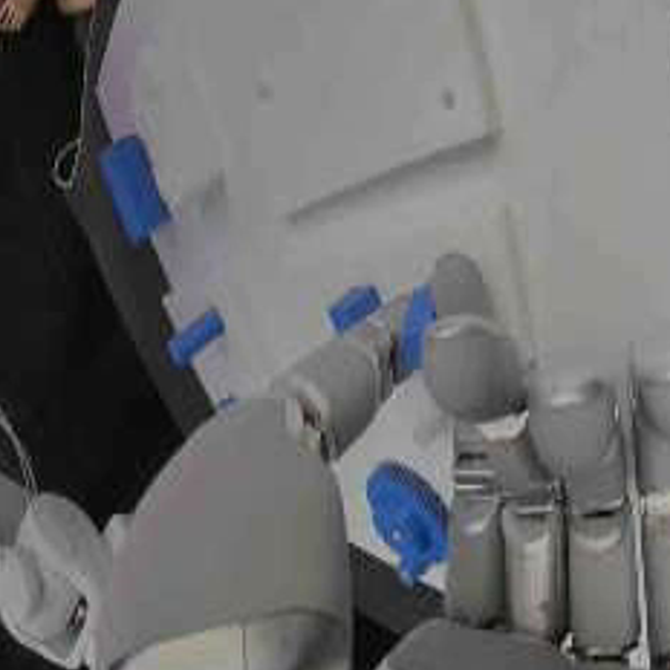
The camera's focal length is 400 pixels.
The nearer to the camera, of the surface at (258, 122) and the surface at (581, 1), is the surface at (581, 1).
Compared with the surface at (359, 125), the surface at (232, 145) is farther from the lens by 2.7 in.
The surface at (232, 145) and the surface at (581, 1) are 6.4 in apart.
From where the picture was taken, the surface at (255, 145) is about 6.8 in away.
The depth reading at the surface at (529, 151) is 3.7 in.
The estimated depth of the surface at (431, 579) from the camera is 10.0 in.
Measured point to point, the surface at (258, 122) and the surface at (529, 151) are 4.5 in apart.
